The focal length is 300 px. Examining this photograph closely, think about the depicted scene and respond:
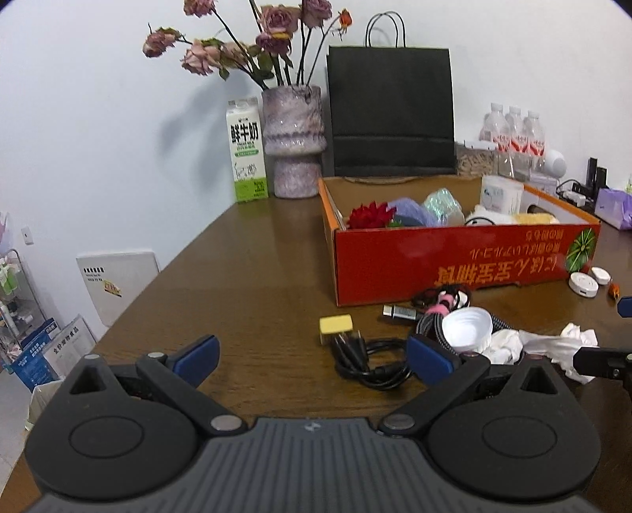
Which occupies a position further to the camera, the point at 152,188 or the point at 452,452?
the point at 152,188

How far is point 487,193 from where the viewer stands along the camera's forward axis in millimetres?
355

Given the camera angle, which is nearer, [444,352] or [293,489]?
[293,489]

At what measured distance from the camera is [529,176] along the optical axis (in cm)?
52.2

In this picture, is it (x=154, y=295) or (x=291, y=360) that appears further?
(x=154, y=295)

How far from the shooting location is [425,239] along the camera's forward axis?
22.2 cm

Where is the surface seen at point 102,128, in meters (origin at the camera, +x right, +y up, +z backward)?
(-0.656, 0.424, -0.670)

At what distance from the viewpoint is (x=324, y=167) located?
2.157ft

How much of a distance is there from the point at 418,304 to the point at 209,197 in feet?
2.193

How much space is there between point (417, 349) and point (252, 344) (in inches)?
5.50

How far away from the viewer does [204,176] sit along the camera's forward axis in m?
0.728

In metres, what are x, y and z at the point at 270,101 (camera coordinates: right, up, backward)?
(-0.087, 0.328, -0.526)

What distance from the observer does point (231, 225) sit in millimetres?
494

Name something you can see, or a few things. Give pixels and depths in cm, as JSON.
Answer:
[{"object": "white cap", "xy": [466, 328], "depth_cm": 18.3}, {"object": "milk carton", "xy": [247, 150], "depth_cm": 59.4}, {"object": "red flower", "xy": [371, 215], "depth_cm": 28.2}, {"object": "yellow plug", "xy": [336, 326], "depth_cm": 19.0}, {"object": "red cardboard box", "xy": [454, 268], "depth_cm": 23.7}, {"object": "black paper bag", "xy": [391, 111], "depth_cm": 52.3}]

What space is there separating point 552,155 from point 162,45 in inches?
37.61

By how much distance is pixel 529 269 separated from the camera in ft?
0.788

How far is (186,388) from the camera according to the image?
73 mm

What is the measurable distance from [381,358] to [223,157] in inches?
26.43
